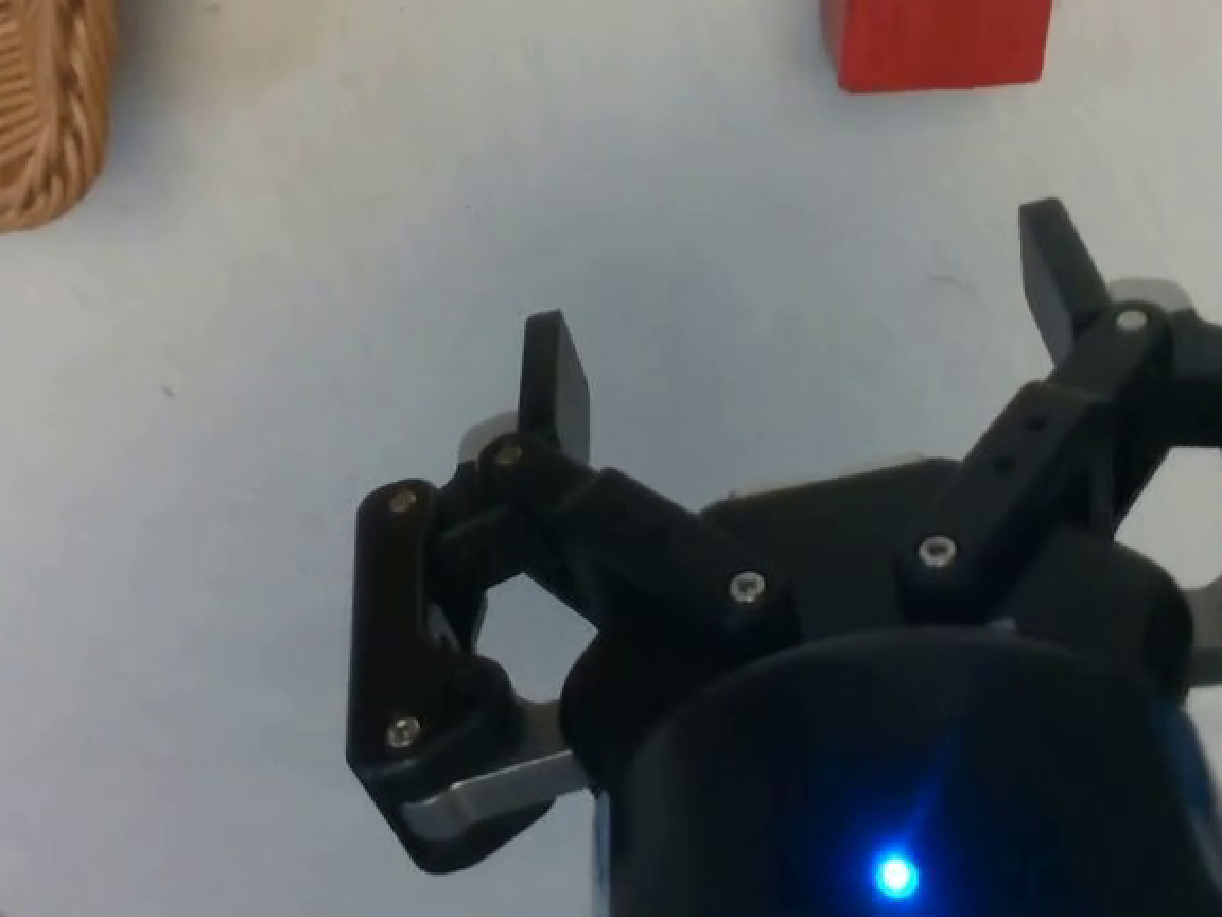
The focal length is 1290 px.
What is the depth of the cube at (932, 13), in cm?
32.1
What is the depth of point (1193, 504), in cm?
47.1
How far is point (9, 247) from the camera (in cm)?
40.1
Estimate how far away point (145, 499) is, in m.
0.467
